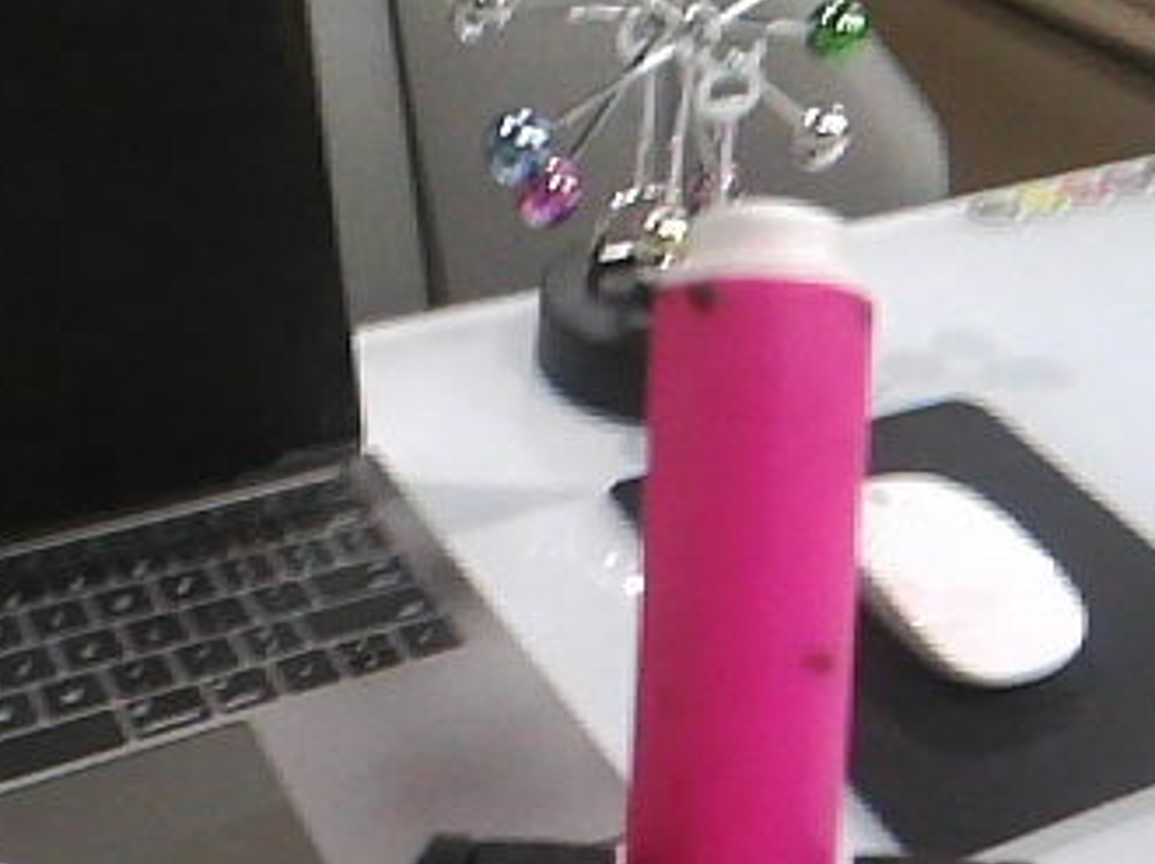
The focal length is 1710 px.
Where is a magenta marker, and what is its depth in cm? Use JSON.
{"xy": [757, 386], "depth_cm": 10.6}
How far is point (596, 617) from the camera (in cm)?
55.3
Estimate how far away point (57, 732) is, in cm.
47.7
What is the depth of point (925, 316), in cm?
73.3
